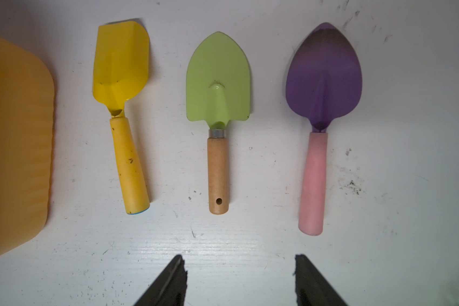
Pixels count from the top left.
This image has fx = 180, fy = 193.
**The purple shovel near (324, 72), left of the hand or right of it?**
right

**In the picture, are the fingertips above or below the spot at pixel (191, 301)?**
above

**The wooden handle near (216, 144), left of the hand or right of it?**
left

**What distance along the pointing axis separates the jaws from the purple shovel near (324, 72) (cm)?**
13.9 cm

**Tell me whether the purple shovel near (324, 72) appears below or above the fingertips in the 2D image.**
above

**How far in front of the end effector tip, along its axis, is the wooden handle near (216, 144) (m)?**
0.116 m

